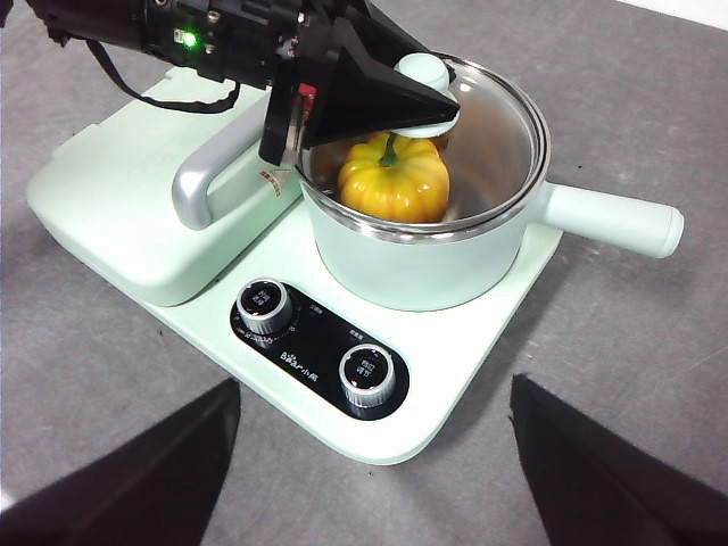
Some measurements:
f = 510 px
how do i move the hand so it points straight at the yellow-orange pumpkin at (x=394, y=180), left/right and up/down Right 14mm; up 4mm.
By how much should the gripper move forward to bring its tips level with the yellow-orange pumpkin at (x=394, y=180)? 243mm.
